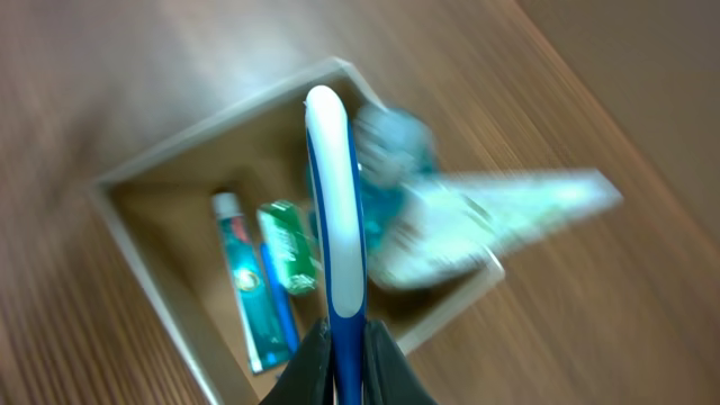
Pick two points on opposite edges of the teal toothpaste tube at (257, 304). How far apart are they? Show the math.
Actual size ≈ 14.5 cm
Edge pixels: (232, 194), (272, 367)
Apparent size = √((272 - 232)² + (367 - 194)²) = 178 px
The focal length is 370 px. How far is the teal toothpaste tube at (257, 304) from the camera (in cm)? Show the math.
Depth = focal length · actual size / apparent size = 370 · 14.5 / 178 = 30.1 cm
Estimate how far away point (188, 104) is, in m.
0.348
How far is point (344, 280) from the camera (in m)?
0.077
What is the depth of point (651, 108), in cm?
38.4
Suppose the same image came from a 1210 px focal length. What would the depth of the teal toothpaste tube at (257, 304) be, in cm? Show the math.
Depth = focal length · actual size / apparent size = 1210 · 14.5 / 178 = 98.6 cm
